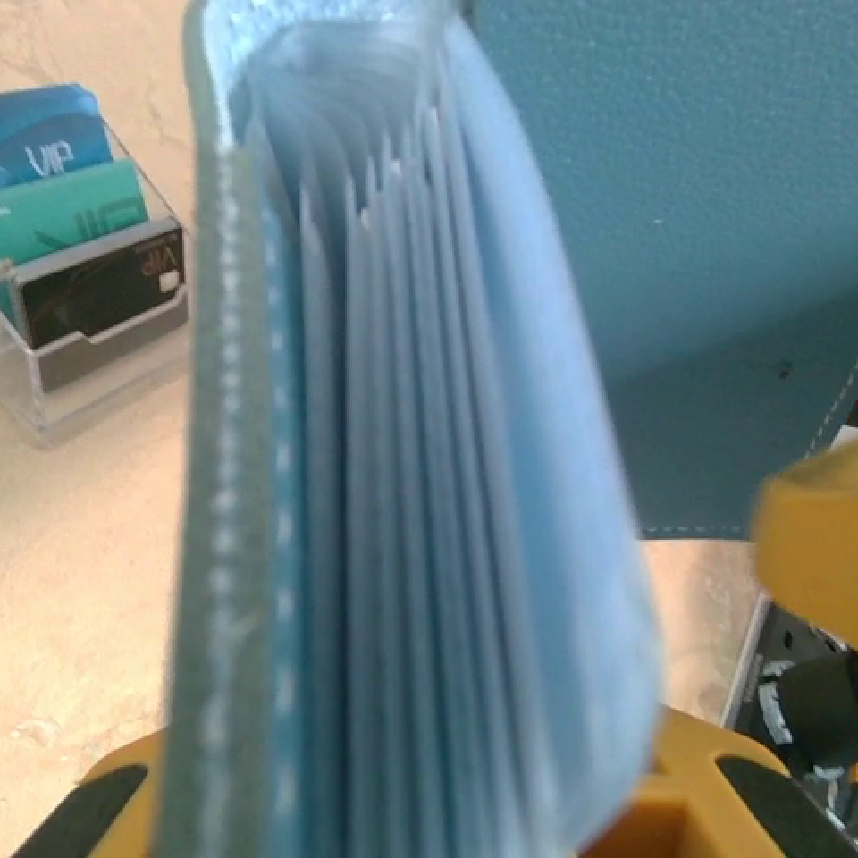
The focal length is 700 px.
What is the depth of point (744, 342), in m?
0.08
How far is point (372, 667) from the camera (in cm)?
5.0
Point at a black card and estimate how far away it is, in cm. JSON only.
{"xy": [109, 288], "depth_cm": 30.4}
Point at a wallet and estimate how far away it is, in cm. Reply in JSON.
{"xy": [392, 449], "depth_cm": 5.4}
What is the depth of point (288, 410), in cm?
5.4
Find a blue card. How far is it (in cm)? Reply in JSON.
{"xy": [24, 151], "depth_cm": 29.7}
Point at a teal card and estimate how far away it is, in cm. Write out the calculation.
Position in the image: (56, 218)
Endpoints: (38, 181), (64, 249)
Span in pixels = √((64 - 38)² + (249 - 181)²) = 73 px
True span ≈ 2.9 cm
Distance from the camera = focal length × true span / span in pixels = 700 × 2.9 / 73 = 27.8 cm
